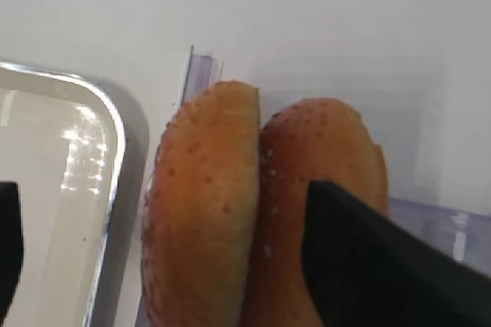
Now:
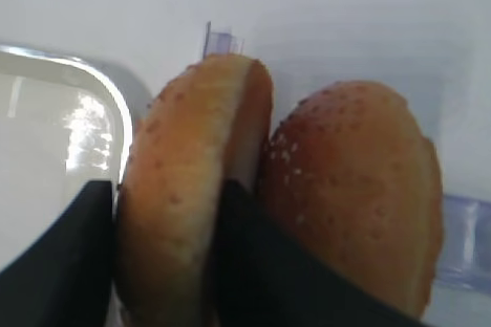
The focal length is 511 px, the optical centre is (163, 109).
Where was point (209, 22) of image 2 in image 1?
[192, 46]
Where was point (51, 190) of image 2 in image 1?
[47, 196]
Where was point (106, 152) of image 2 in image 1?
[101, 162]
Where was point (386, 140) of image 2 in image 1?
[344, 146]
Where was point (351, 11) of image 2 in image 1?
[319, 37]
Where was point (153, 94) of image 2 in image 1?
[142, 109]
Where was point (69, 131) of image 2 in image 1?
[67, 141]
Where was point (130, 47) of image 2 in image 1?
[122, 66]
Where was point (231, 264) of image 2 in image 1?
on the gripper
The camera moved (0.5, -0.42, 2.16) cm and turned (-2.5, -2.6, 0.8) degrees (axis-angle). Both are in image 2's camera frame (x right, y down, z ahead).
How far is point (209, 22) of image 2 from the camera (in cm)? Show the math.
In image 1: (192, 46)
Lens distortion: small
Corrected for the turn = (192, 46) rotated by (2.5, 2.6, -0.8) degrees = (215, 22)
Shift in x = 215 − 209 = 6 px, too small to triangulate
Depth by eye ≈ 21.7 cm
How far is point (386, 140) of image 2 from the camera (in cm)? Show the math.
In image 1: (344, 146)
Lens distortion: small
Corrected for the turn = (344, 146) rotated by (2.5, 2.6, -0.8) degrees = (370, 121)
Shift in y = 121 − 140 = -19 px
Pixels from centre = 121 − 109 = 12 px
Depth = (focal length × move down − pixels from centre × move ahead) / shift = (511 × (-0.42) − 12 × 2.16) / (-19) = (-214.62 − 25.92) / (-19) = -240.54 / (-19) = 12.7 cm
